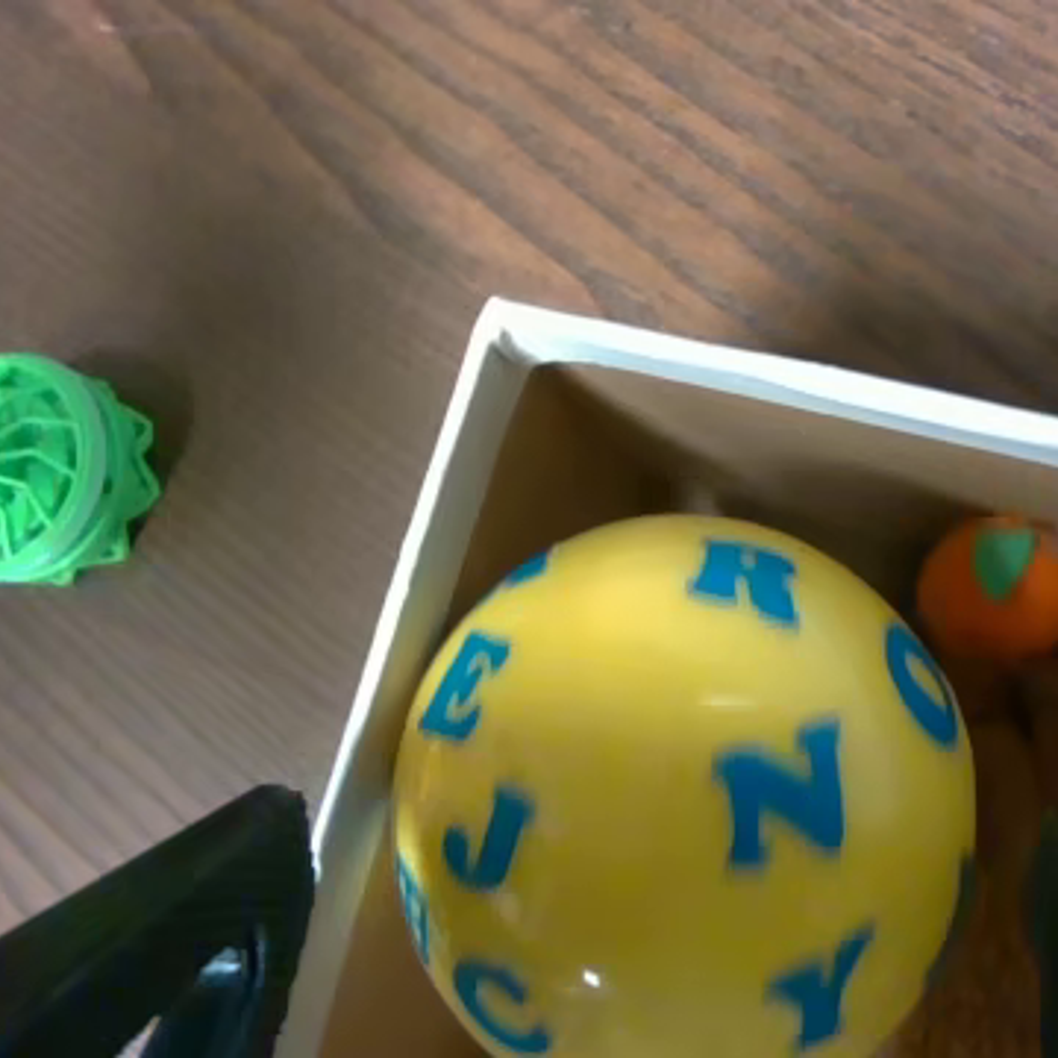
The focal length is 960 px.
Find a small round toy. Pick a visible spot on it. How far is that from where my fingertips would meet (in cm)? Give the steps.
Where the fingertips would meet: pixel (653, 875), depth ≈ 9.5 cm
Small round toy: pixel (22, 471), depth ≈ 20.3 cm
Ahead = object depth − fingertip depth = 20.3 − 9.5 = 10.8 cm
Right of the fingertips ≈ -13.6 cm
Down from the fingertips ≈ -4.6 cm
Straight-line distance = √(ahead² + right² + down²) = √(10.8² + (-13.6)² + (-4.6)²) = 18.0 cm
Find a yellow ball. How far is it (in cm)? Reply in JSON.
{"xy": [686, 794], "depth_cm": 8.4}
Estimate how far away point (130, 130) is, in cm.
24.3
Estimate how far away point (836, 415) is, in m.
0.103
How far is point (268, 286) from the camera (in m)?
0.230
